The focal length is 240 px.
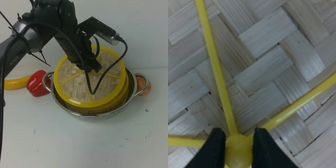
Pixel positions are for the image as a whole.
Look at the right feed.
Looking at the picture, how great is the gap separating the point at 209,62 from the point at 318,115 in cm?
7.2

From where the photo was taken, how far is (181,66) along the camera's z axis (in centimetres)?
13.8

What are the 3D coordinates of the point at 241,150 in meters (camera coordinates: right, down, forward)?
(-0.005, 0.032, 0.114)

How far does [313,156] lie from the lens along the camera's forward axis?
147mm

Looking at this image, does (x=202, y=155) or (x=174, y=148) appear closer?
(x=202, y=155)

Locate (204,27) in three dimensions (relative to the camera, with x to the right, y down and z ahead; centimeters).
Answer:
(-2.7, -3.2, 13.6)

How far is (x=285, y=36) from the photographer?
0.145 meters

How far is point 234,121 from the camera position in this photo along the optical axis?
14.2 centimetres

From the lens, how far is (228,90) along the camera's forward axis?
142 millimetres

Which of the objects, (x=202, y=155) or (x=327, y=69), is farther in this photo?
(x=327, y=69)

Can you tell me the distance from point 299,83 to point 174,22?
81 mm

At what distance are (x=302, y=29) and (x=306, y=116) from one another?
5.3cm

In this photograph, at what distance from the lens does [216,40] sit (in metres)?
0.139

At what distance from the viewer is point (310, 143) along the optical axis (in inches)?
5.83

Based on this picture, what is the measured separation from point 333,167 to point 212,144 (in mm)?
87

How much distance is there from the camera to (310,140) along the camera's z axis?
148mm

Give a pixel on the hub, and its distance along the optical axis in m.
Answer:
[237, 156], 0.112 m

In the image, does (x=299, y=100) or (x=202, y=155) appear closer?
(x=202, y=155)
